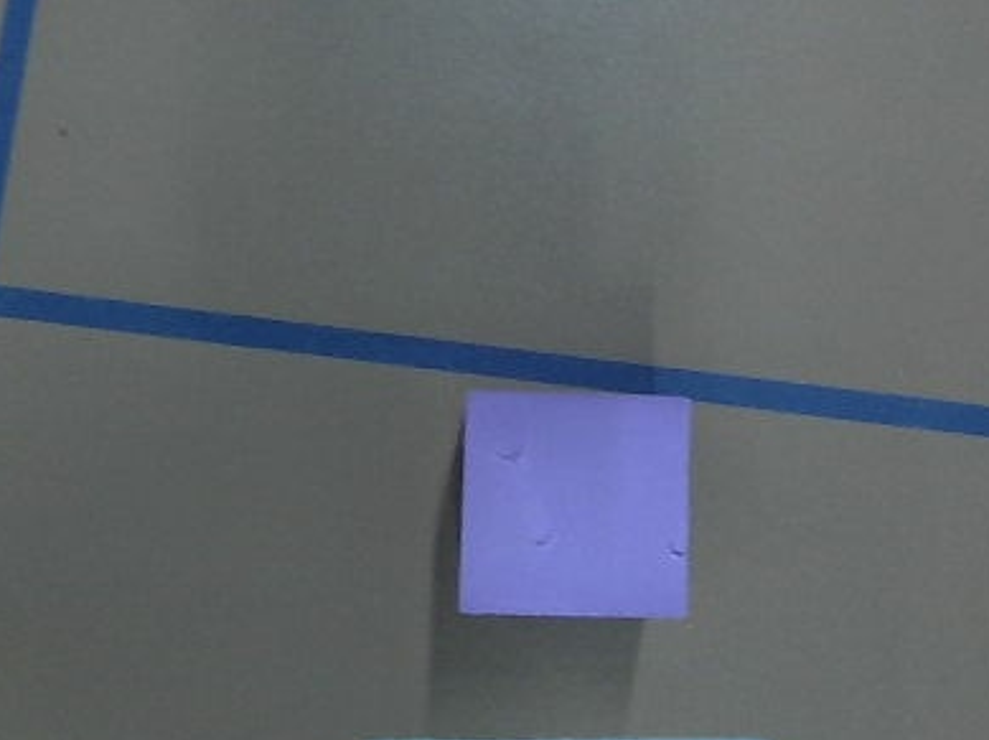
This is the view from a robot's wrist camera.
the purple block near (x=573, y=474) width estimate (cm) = 5.4
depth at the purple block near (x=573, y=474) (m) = 0.282
